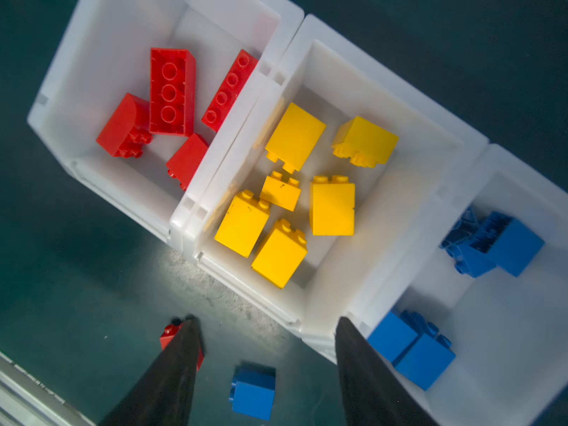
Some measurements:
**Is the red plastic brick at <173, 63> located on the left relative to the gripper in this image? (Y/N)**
Y

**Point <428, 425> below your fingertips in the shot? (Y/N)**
Y.

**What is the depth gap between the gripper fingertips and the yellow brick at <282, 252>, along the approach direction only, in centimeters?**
Roughly 9.6 cm ahead of the tips.

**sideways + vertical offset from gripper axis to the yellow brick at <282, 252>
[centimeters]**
Aligning the claw with the yellow brick at <282, 252> in the gripper's frame takes 2.0 cm to the right and 3.8 cm down.

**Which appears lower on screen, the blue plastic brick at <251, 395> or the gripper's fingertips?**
In the shot, the blue plastic brick at <251, 395> appears lower than the gripper's fingertips.

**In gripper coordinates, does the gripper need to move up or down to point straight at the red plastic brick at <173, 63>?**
In the tool frame, the vertical direction toward the red plastic brick at <173, 63> is up.

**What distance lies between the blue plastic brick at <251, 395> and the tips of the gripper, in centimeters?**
About 19.5 cm from the blue plastic brick at <251, 395>.

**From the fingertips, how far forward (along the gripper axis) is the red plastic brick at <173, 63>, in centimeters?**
Looks like 16.0 cm.

